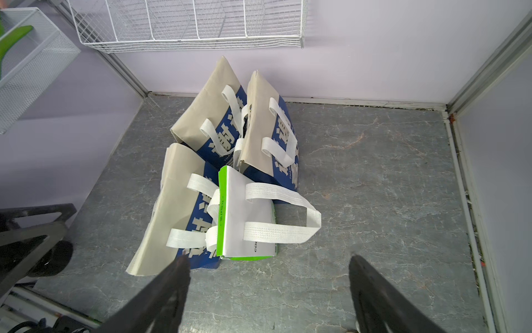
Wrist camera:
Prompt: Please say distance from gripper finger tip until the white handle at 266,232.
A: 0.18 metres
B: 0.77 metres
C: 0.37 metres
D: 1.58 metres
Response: A

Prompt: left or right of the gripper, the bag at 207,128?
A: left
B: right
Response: A

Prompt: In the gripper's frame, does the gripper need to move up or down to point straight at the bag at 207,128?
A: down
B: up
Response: A

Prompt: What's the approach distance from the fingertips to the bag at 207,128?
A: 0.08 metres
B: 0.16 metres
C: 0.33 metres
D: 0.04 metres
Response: C

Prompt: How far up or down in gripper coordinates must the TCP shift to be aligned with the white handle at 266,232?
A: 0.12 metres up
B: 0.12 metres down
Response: B

